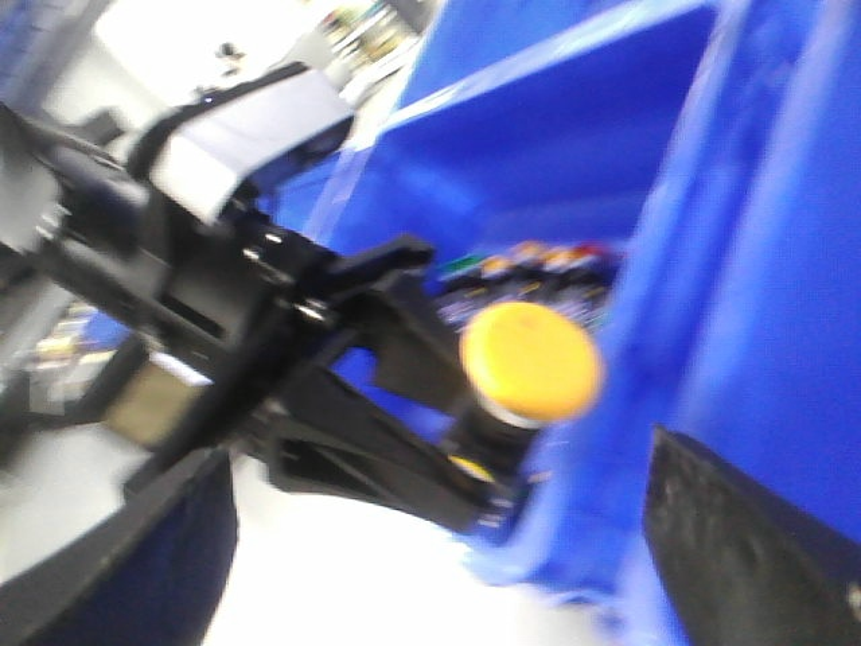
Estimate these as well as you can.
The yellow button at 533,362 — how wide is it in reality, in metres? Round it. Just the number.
0.04
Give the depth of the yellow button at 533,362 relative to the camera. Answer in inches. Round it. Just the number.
7
